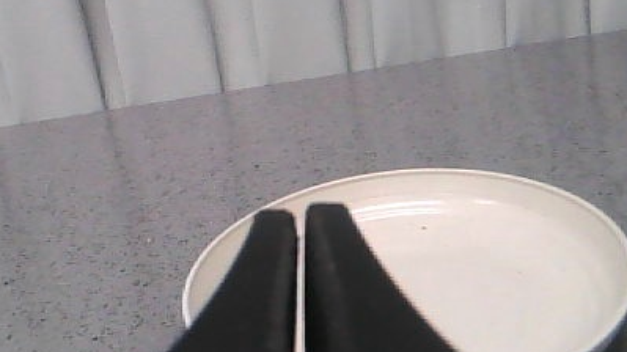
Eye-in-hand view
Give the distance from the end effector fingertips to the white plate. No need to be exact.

~11 in

